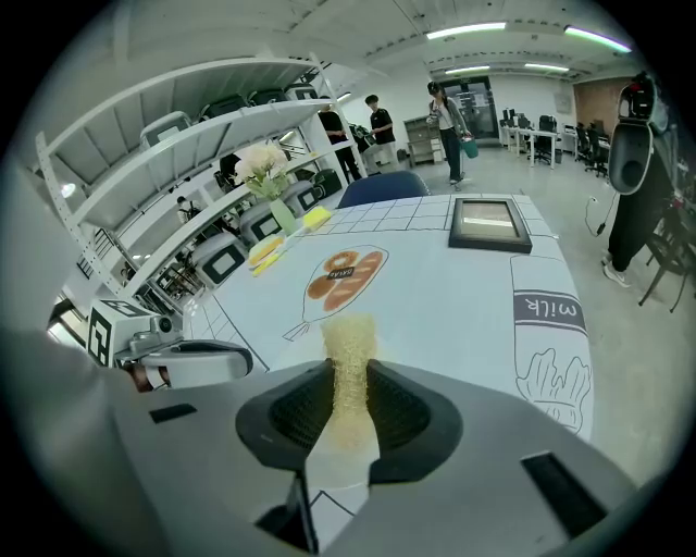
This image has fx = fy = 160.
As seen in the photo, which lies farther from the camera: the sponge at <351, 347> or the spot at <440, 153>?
spot at <440, 153>
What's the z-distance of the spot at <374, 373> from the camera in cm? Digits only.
9.4
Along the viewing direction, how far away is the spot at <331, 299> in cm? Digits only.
23.0
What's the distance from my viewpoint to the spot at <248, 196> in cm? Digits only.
79.0
